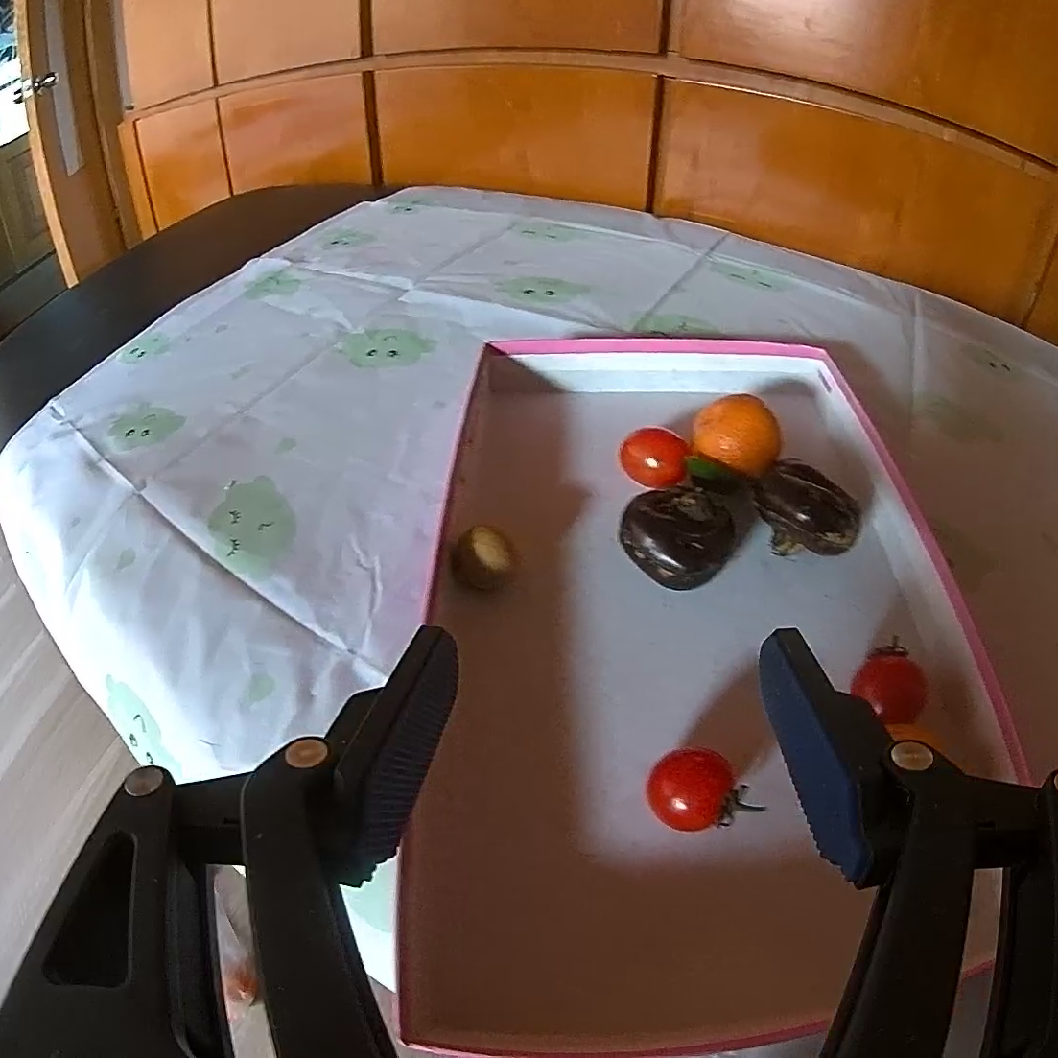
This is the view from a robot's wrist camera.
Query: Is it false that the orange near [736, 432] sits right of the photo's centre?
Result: no
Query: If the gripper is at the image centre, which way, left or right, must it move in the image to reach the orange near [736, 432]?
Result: right
